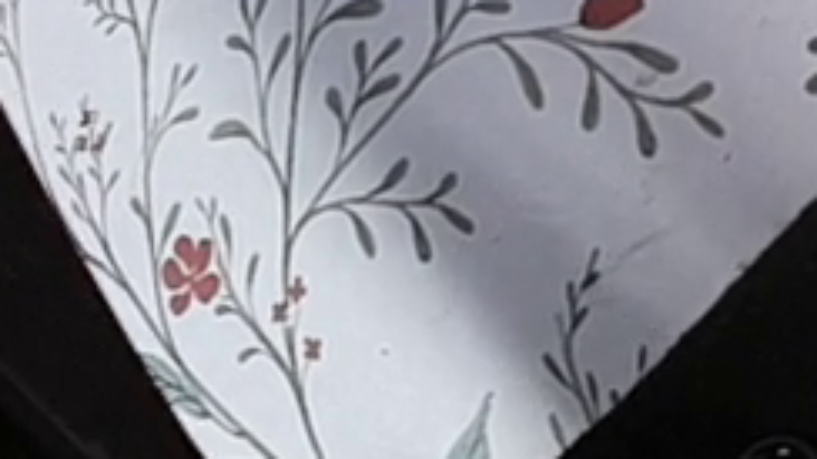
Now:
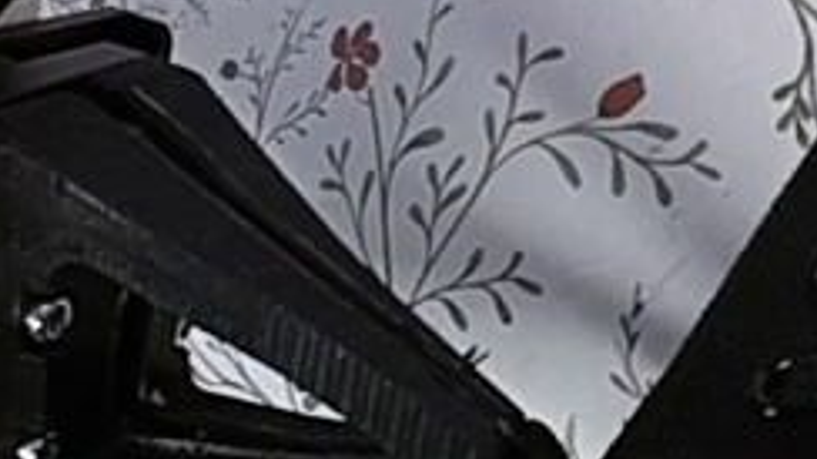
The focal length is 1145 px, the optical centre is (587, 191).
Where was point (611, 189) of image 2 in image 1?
[580, 119]
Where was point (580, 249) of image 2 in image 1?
[530, 188]
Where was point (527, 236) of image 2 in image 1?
[465, 156]
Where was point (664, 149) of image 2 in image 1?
[656, 82]
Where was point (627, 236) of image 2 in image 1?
[592, 184]
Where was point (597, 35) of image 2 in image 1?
out of view
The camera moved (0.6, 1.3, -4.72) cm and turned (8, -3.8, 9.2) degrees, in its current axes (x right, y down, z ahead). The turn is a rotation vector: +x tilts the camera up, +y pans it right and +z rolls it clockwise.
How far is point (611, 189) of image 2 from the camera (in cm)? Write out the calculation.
Same point in image 1: (580, 119)
Lens distortion: small
Corrected for the turn = (580, 119) rotated by (-8, 3.8, -9.2) degrees = (657, 274)
Disparity in y = 274 − 189 = 85 px
Pixels from centre = 274 − 191 = 83 px
Depth = (focal length × move down − pixels from centre × move ahead) / disparity = (1145 × 1.3 − 83 × (-4.72)) / 85 = (1488.5 − (-391.76)) / 85 = 1880.26 / 85 = 22.1 cm
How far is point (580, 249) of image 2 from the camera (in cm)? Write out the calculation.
Same point in image 1: (530, 188)
Lens distortion: small
Corrected for the turn = (530, 188) rotated by (-8, 3.8, -9.2) degrees = (619, 351)
Disparity in y = 351 − 249 = 102 px
Pixels from centre = 351 − 191 = 160 px
Depth = (focal length × move down − pixels from centre × move ahead) / disparity = (1145 × 1.3 − 160 × (-4.72)) / 102 = (1488.5 − (-755.2)) / 102 = 2243.7 / 102 = 22.0 cm
